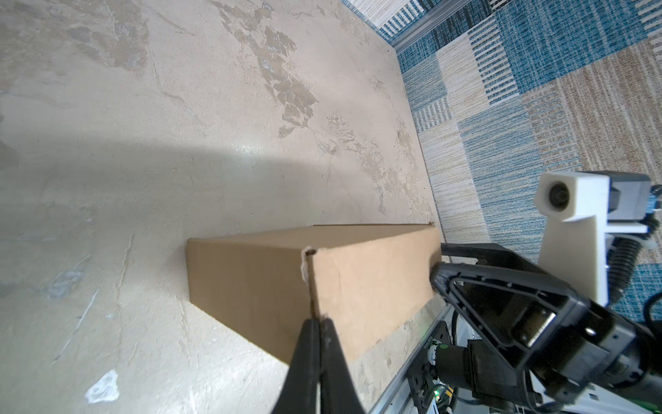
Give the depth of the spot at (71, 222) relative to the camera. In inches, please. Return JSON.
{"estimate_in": 6.3}
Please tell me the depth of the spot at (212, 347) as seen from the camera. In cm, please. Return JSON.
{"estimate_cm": 20.2}
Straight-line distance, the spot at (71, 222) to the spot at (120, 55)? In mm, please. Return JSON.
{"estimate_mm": 140}
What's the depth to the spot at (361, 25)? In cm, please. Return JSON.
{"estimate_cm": 59.7}
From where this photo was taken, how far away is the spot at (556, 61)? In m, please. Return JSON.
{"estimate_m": 0.527}
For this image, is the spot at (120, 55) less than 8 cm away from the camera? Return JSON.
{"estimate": false}
